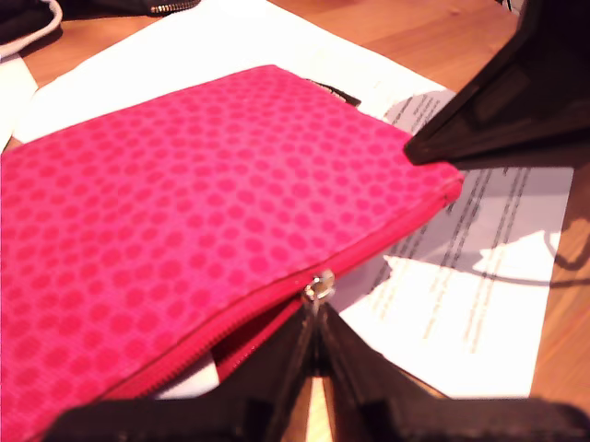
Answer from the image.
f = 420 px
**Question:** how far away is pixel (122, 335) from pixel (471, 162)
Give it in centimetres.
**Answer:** about 14.1 centimetres

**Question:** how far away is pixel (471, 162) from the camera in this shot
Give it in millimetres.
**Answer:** about 168 millimetres

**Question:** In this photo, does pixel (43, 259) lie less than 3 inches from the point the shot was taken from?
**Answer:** no

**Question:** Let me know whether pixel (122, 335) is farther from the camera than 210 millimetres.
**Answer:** no

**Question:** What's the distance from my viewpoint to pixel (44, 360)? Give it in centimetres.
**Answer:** about 11.9 centimetres

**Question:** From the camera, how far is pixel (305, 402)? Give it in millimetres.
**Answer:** about 109 millimetres

